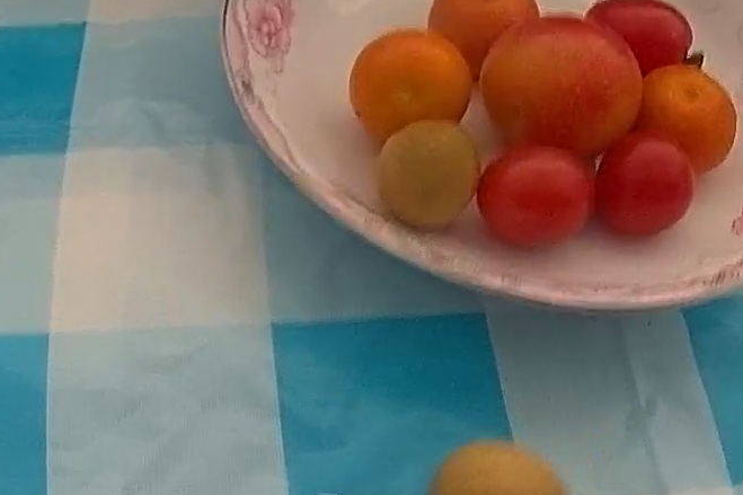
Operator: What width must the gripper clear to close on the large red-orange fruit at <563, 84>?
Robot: 4 cm
